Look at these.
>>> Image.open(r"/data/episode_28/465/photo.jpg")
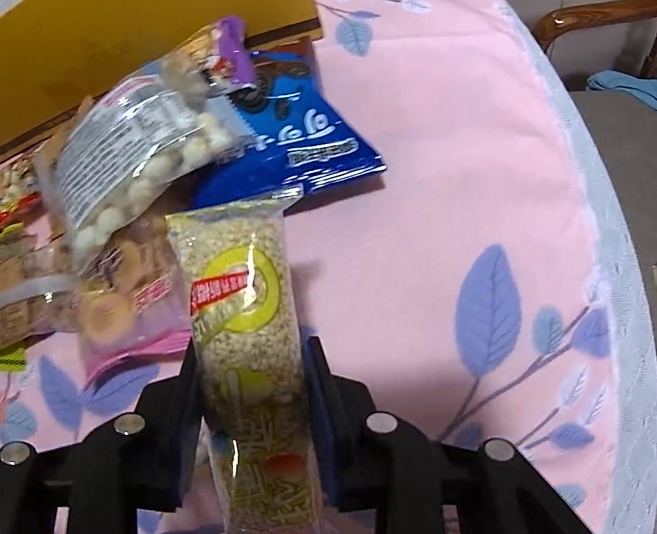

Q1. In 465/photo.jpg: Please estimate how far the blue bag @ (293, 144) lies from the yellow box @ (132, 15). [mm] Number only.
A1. 142

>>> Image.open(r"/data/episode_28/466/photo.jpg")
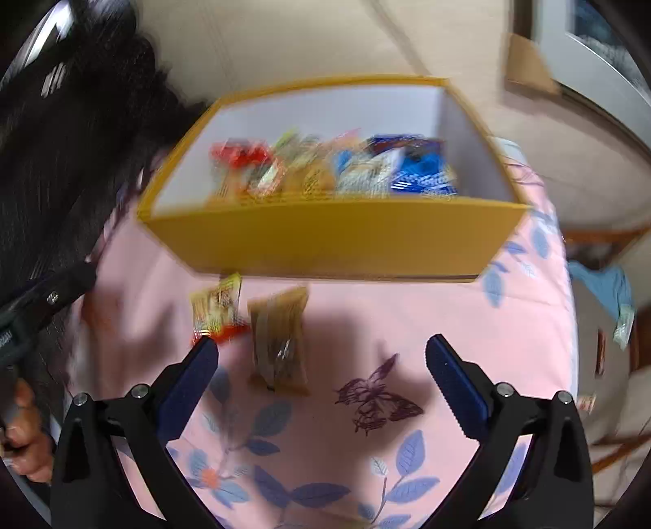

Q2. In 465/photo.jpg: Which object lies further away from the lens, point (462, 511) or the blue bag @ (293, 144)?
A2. blue bag @ (293, 144)

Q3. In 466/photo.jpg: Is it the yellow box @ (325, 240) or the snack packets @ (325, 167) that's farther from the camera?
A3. snack packets

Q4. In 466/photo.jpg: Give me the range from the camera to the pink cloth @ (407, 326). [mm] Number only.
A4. 215

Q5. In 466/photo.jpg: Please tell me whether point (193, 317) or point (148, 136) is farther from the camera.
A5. point (148, 136)

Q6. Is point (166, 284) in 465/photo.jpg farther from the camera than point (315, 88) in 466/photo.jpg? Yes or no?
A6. No

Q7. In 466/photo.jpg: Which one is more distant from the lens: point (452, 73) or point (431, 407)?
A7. point (452, 73)

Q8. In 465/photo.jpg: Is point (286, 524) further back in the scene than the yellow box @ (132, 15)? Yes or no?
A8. No

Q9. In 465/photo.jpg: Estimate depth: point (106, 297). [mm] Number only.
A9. 167

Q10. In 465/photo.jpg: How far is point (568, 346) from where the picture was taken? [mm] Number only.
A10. 150

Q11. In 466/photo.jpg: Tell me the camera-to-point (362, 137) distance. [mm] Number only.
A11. 328

